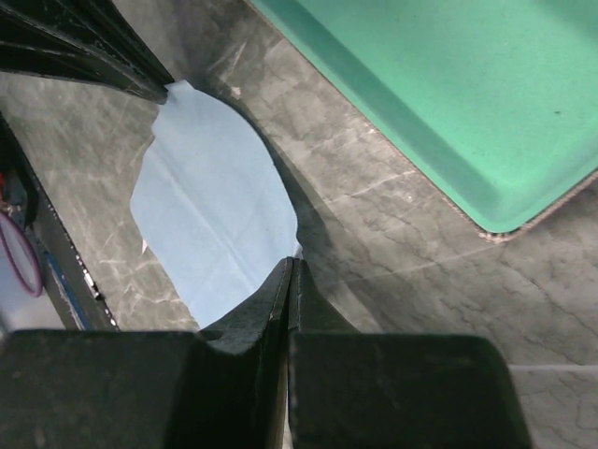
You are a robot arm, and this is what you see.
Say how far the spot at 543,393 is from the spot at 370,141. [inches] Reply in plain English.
Going straight from the spot at 543,393 to the spot at 370,141 covers 4.1 in.

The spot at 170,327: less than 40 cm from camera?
yes

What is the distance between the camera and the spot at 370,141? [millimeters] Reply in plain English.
In this image, the depth of the spot at 370,141 is roughly 138 mm.

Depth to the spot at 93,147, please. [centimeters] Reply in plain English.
Relative to the camera, the spot at 93,147 sits at a depth of 27.8 cm.

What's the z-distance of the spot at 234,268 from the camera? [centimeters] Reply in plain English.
Seen from the camera, the spot at 234,268 lies at a depth of 20.0 cm.

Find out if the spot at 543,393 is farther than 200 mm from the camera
no

